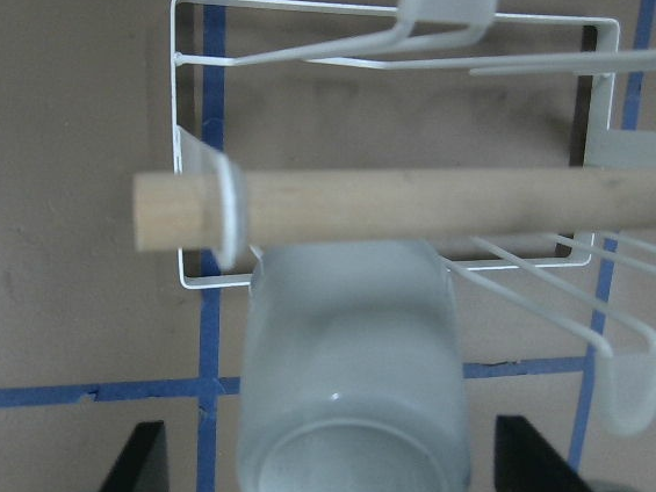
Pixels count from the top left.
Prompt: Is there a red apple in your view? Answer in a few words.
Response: No, there isn't one.

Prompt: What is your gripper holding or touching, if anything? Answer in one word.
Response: Nothing

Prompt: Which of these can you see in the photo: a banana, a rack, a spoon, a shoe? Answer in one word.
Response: Rack

Prompt: Shift needed to aim at the wooden dowel at x=399, y=204, excluding any forward motion (inches)?
Response: right: 0.3 and up: 2.8

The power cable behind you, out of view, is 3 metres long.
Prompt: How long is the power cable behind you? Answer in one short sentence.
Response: The power cable is 3 metres long.

Prompt: Give me the in-plane correction for aiming the gripper at the point at x=348, y=352. Report lengths in inches.
Response: right: 0.1 and up: 1.3

